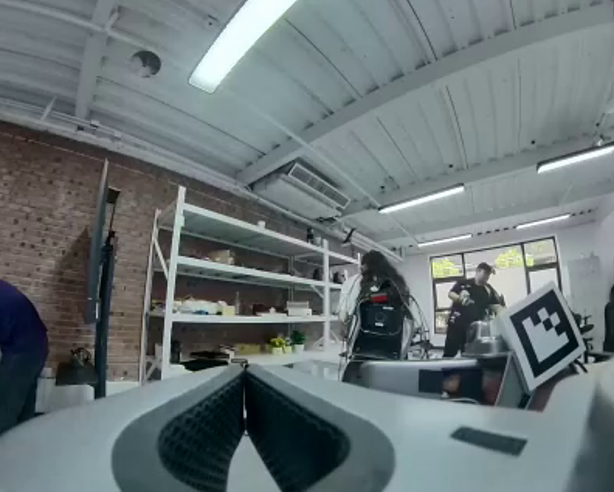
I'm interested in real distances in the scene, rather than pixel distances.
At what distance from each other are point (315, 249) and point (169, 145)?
2112 millimetres

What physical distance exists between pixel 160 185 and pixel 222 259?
104.7 cm

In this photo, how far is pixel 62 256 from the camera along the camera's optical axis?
120.0cm

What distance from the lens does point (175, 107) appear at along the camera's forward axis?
5.826 ft

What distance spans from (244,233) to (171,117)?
139.8cm

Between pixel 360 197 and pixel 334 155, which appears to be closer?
pixel 334 155

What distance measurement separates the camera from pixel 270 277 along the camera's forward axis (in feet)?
7.100

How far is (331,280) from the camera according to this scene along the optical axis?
346.2 centimetres

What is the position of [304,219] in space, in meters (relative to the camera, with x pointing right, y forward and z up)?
(-0.029, 3.688, 0.411)

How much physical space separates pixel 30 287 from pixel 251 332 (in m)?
2.257

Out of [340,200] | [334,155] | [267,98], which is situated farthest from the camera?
[340,200]

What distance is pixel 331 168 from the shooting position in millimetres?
3056

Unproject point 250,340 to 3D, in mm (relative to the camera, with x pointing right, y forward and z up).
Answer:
(-615, 2523, -1102)

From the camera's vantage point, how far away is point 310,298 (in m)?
3.609

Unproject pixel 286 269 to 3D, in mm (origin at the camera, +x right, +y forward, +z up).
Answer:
(-284, 3263, -325)

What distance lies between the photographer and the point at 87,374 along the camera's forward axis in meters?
0.848

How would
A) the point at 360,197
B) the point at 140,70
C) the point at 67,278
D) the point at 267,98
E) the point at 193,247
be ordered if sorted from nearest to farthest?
the point at 140,70, the point at 67,278, the point at 267,98, the point at 193,247, the point at 360,197

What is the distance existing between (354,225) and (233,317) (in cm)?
379.7

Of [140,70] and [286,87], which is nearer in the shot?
[140,70]

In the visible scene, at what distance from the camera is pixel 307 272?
3.638 meters

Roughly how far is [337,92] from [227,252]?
172.7cm

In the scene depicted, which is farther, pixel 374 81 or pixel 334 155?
pixel 334 155

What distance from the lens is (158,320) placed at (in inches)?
68.95
